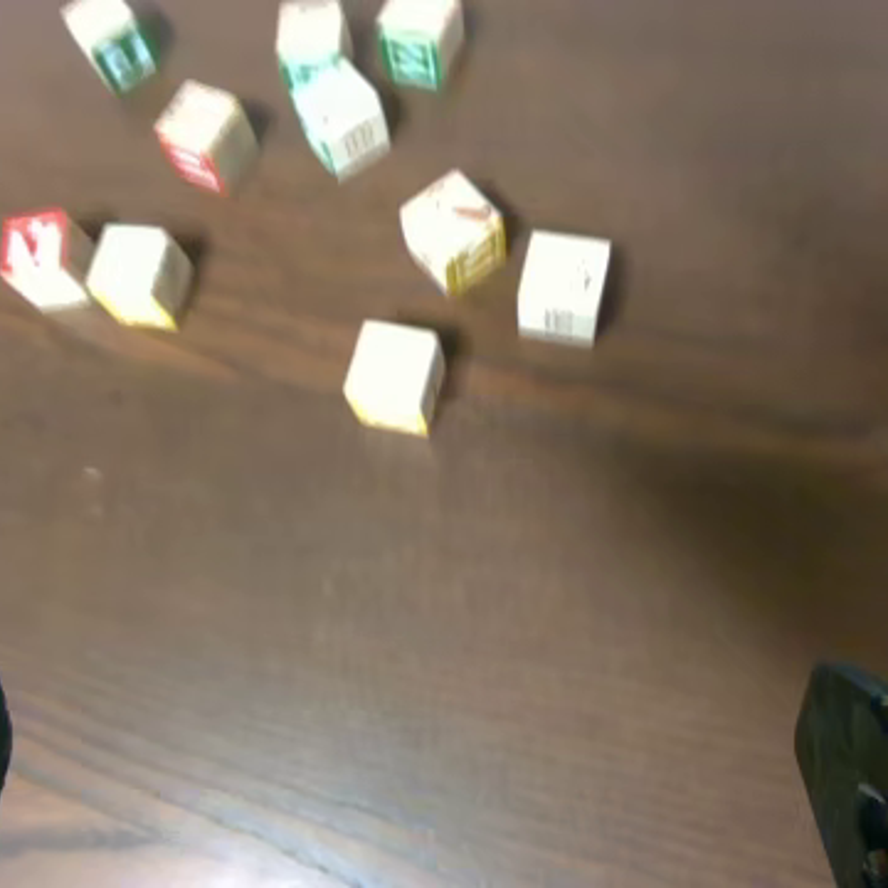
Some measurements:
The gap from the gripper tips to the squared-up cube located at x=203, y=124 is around 0.324 m.
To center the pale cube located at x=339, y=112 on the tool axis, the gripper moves 0.024 m left and 0.057 m up.
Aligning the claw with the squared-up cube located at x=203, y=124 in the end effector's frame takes 0.085 m left and 0.052 m up.
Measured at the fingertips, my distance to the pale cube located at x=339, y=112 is 0.307 m.
